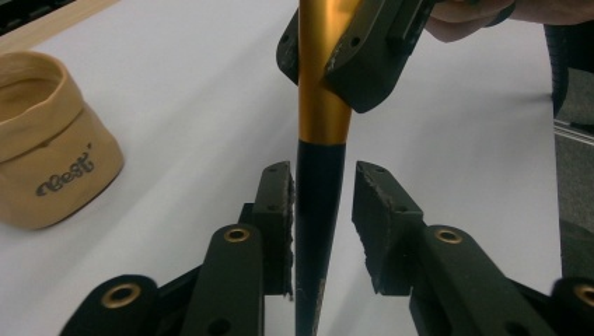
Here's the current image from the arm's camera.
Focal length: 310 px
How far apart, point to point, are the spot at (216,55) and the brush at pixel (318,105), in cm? ~27.4 centimetres
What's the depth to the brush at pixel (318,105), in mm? ~81 millimetres
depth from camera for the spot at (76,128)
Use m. ~0.180 metres
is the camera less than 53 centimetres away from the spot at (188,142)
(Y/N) Y
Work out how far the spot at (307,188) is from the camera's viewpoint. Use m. ~0.093 metres
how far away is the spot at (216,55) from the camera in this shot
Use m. ~0.319 metres
